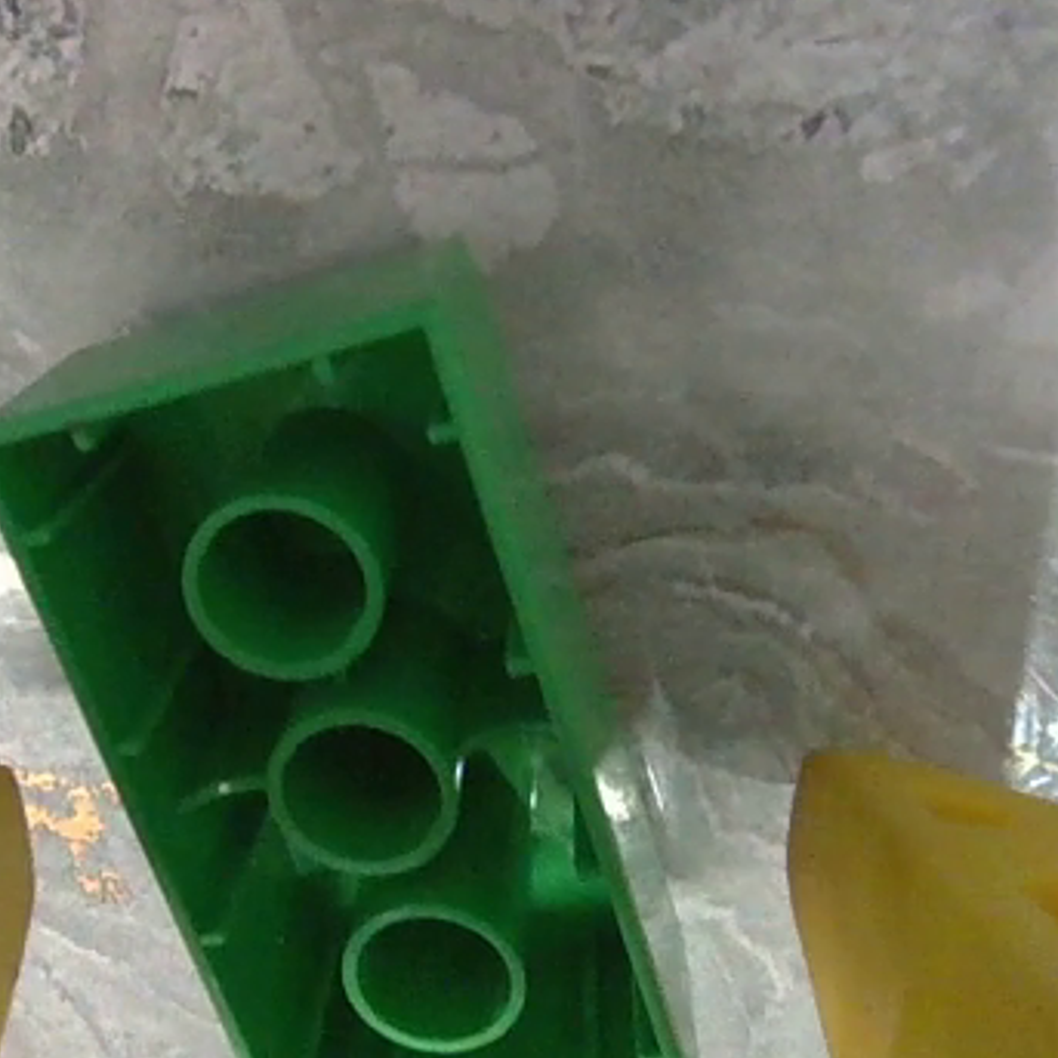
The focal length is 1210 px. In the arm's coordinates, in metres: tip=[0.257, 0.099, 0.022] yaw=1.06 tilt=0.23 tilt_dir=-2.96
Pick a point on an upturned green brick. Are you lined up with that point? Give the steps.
Upturned green brick: pixel (334, 670)
Spot straight below the gripper: (412, 818)
Gap right in the picture ≈ -0.004 m
Gap up in the picture ≈ 0.019 m
Picture right, in the arm's axes = (cos(yaw), sin(yaw)) = (cos(1.06), sin(1.06)) = (0.489, 0.872)
Picture up, in the arm's axes = (-sin(yaw), cos(yaw)) = (-0.872, 0.489)
Move = gap right × picture right + gap up × picture up = -0.004 × (0.489, 0.872) + 0.019 × (-0.872, 0.489) = (-0.019, 0.006) m
New position = tip + move = (0.257, 0.099) + (-0.019, 0.006) = (0.238, 0.105) m
Distance to move = √((-0.019)² + 0.006²) = 0.01992 m
Lined up (within 0.02 m)? 0.01992 < 0.02, so yes
